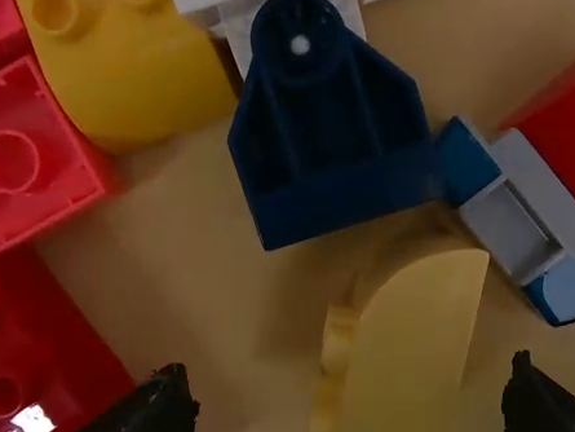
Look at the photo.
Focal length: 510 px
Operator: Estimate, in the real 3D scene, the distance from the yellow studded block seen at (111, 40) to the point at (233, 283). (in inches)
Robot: 2.2 inches
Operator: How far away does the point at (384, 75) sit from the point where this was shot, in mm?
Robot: 79 millimeters
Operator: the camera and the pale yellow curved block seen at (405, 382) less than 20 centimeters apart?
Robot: Yes
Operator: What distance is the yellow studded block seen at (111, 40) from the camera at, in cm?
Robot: 9.6 centimeters
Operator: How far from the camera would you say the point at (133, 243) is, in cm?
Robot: 12.1 centimeters
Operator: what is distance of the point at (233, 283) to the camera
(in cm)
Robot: 11.9 centimeters
